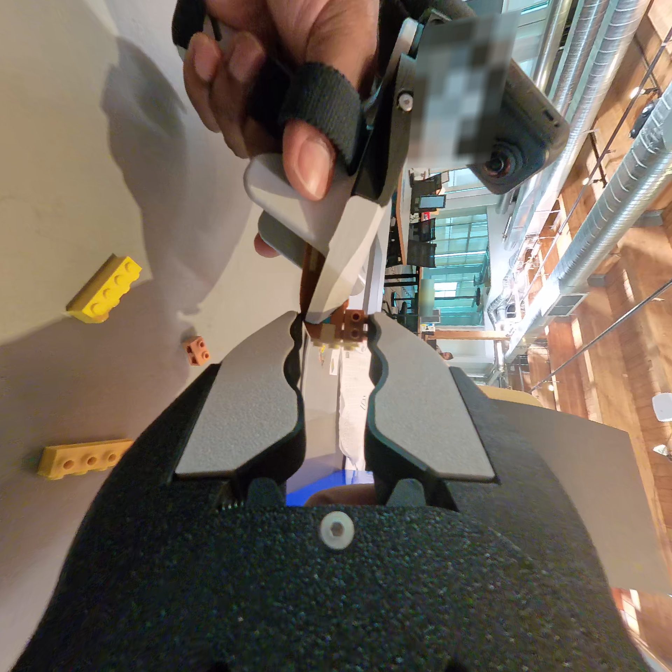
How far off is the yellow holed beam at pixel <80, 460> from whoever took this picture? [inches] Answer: approx. 4.5 in
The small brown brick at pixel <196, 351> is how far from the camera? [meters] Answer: approx. 0.170 m
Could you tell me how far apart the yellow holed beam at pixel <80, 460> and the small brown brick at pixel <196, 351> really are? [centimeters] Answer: approx. 7.2 cm
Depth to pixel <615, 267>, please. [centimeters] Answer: approx. 375.3 cm
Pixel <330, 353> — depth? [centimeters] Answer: approx. 40.9 cm
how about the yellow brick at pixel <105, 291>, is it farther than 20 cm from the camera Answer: nope
